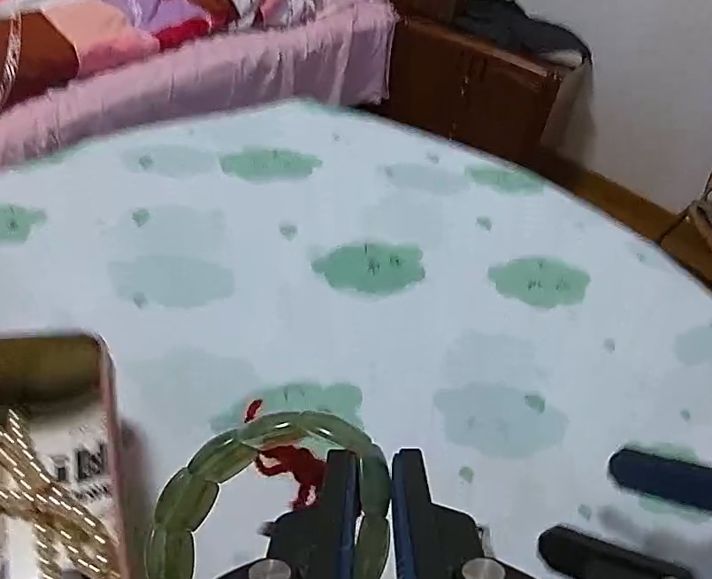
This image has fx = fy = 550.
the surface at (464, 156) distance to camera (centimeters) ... 43.6
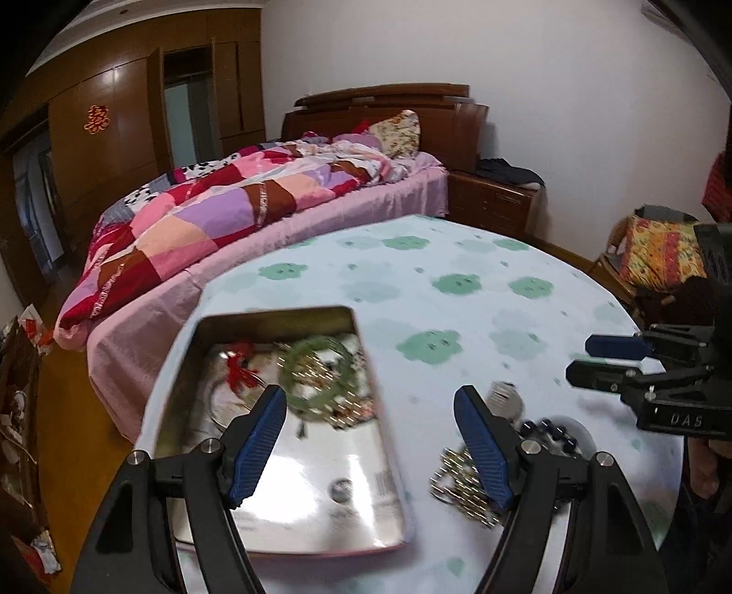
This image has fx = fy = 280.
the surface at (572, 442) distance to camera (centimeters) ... 15.4
